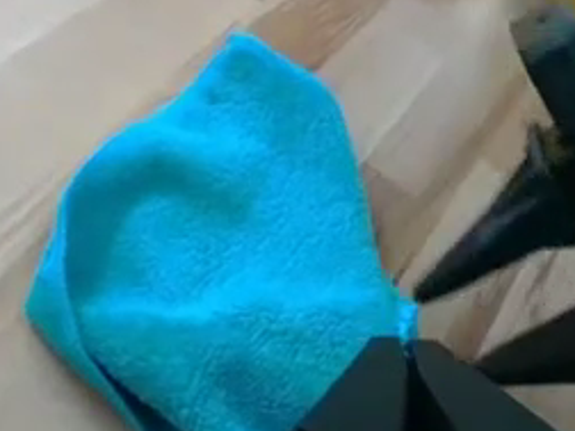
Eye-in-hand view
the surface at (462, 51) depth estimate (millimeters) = 408
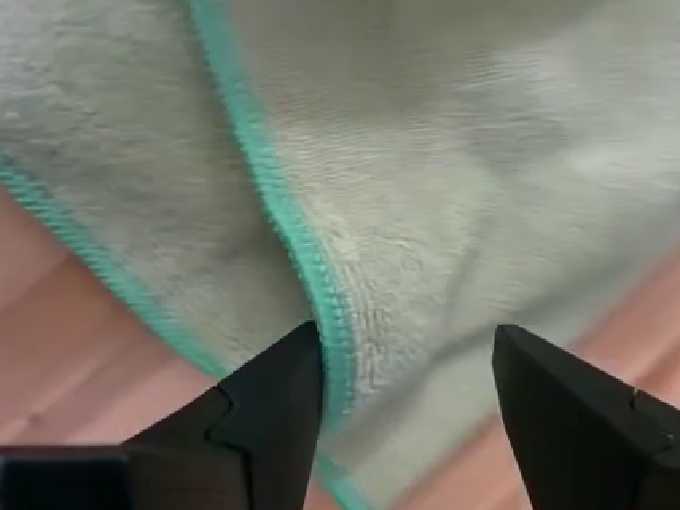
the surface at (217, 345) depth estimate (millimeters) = 135
